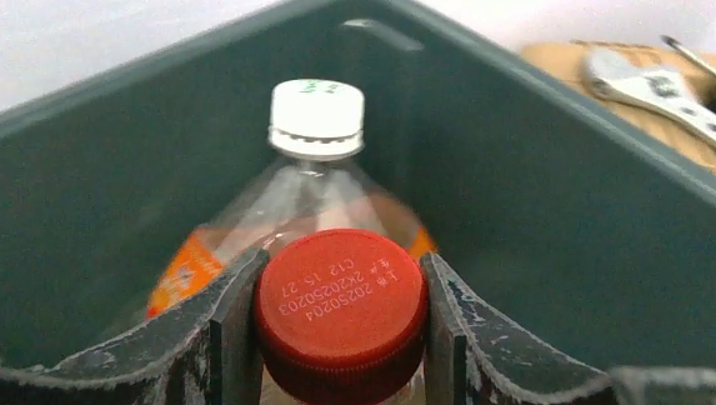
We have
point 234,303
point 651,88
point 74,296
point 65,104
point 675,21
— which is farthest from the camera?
point 675,21

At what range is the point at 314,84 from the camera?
215mm

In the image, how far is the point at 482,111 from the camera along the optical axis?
0.225 metres

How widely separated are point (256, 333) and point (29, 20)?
23.4 cm

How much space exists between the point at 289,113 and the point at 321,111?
12 millimetres

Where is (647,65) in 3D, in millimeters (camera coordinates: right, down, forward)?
(223, -105, 406)

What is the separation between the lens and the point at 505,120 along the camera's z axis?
0.218m

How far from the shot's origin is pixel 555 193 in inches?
8.46

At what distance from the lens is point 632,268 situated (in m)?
0.202

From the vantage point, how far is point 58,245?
21.5 centimetres

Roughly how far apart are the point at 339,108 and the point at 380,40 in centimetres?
6.0

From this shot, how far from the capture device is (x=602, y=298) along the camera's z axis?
0.219 m

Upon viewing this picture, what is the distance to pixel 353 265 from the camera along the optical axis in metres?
0.122

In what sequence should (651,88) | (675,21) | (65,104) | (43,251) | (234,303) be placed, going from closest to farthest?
1. (234,303)
2. (65,104)
3. (43,251)
4. (651,88)
5. (675,21)

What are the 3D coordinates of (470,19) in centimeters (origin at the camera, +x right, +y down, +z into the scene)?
(8.9, -14.5, 42.2)

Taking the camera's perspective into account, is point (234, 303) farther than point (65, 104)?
No

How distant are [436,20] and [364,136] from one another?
0.075 meters

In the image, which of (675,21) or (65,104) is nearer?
(65,104)

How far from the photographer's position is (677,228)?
0.182 metres

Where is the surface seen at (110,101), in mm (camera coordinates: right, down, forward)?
(-90, -37, 198)

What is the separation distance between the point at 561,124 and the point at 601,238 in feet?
0.156

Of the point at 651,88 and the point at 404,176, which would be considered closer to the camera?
the point at 404,176

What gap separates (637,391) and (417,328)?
7.7 cm
